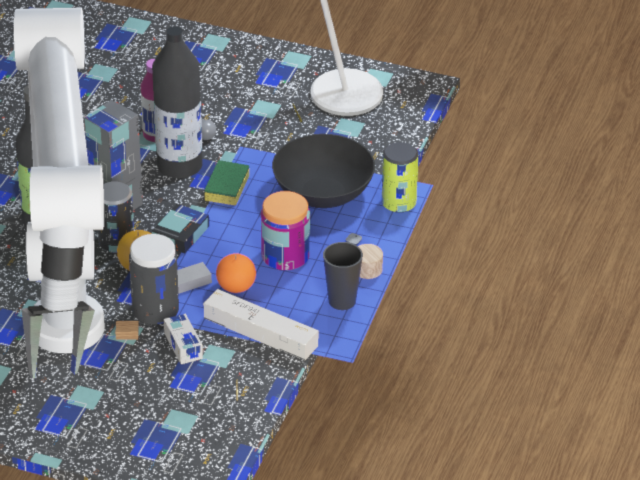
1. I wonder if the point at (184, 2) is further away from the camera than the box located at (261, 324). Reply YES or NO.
YES.
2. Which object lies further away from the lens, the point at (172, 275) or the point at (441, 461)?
The point at (441, 461).
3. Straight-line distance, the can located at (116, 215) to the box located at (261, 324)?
Roughly 0.36m.
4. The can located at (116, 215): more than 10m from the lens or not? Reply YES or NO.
NO.
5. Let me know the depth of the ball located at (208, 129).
Roughly 4.87m.
